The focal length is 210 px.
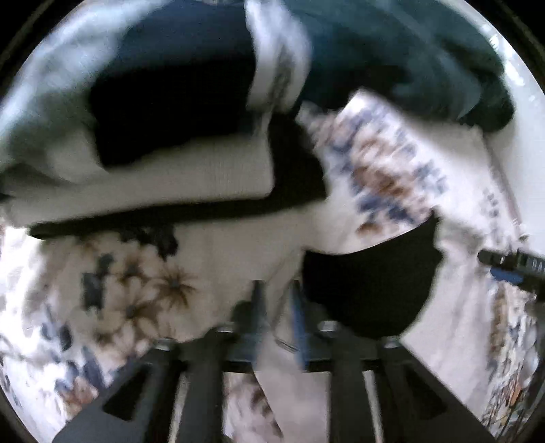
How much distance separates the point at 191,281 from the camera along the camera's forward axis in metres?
0.145

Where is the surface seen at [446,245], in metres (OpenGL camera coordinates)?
(0.219, -0.020, -0.200)

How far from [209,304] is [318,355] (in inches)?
3.98

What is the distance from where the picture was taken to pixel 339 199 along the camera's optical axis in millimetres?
190

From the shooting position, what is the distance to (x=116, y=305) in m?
0.125

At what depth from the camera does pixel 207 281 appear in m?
0.147

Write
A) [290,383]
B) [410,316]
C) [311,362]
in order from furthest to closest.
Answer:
[410,316], [290,383], [311,362]

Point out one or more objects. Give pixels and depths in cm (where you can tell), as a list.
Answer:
- dark teal garment [409, 61]
- cream cloth [276, 358]: 13.8 cm

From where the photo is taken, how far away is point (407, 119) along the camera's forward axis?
0.257 meters

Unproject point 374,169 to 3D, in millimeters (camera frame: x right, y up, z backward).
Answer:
(112, 67, -210)

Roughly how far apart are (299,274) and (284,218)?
0.048m

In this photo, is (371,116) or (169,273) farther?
(371,116)

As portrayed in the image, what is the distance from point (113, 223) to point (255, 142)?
5.43 inches

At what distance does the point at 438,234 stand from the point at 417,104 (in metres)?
0.222

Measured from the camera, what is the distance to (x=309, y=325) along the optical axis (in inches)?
3.23

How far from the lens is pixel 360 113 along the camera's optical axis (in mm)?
234

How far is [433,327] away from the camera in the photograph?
0.535 feet

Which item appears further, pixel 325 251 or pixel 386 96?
pixel 386 96
